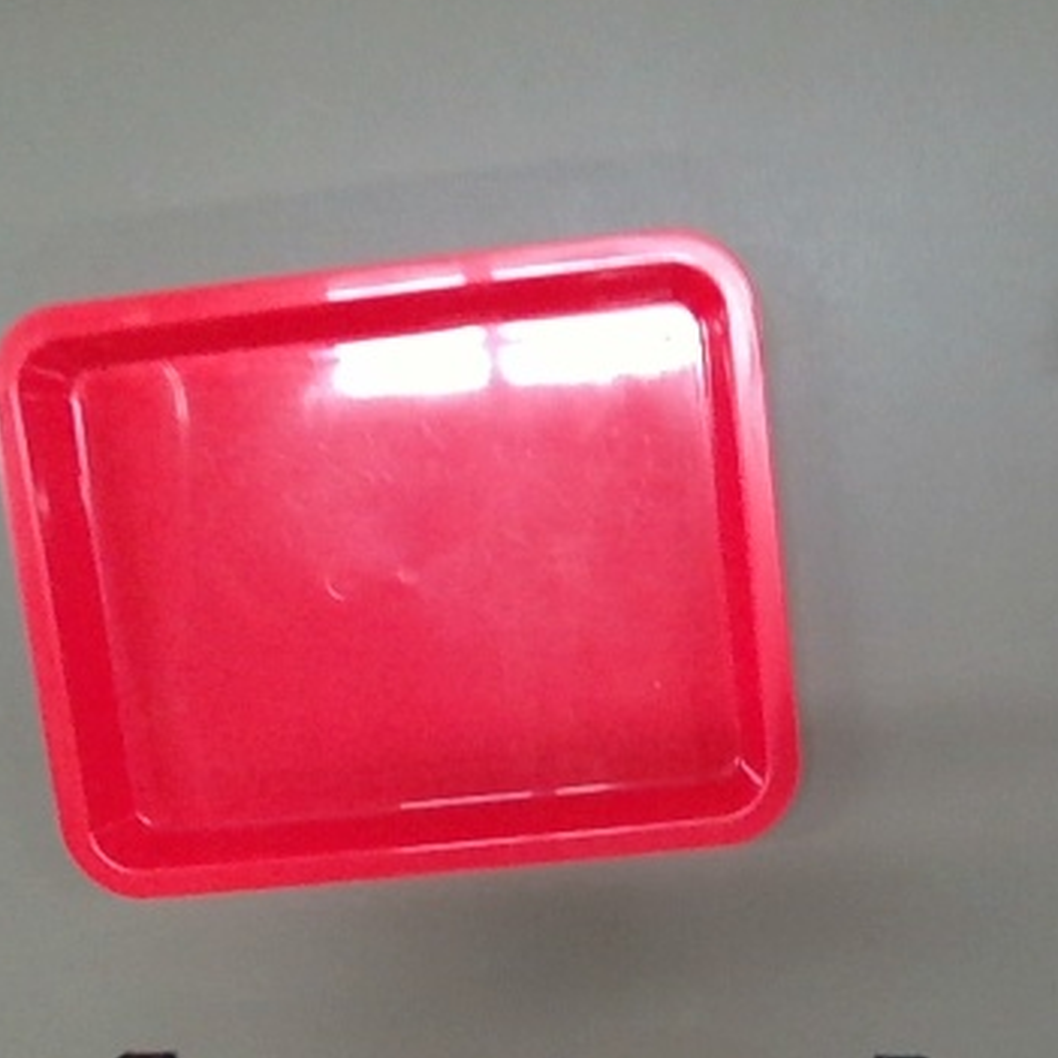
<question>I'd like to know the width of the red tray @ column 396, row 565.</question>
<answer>Approx. 0.335 m.</answer>
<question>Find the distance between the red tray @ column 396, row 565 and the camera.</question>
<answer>Approx. 0.534 m.</answer>
